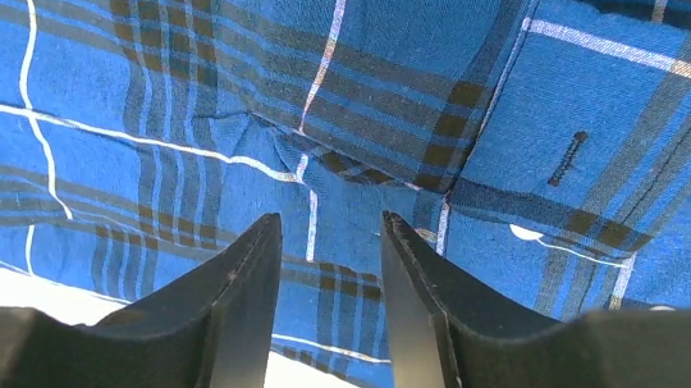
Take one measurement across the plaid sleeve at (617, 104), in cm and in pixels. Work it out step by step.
Real span ≈ 6.4 cm
Opposite edges: (566, 245), (647, 24)
Span in pixels = √((647 - 566)² + (245 - 24)²) = 235 px
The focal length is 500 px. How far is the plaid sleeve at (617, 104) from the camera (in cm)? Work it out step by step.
Distance = focal length × real span / span in pixels = 500 × 6.4 / 235 = 13.6 cm
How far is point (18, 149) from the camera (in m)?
0.23
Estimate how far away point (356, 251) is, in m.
0.20
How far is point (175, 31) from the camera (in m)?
0.17
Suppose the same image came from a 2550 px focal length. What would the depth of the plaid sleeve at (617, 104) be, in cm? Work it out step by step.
Distance = focal length × real span / span in pixels = 2550 × 6.4 / 235 = 69.4 cm
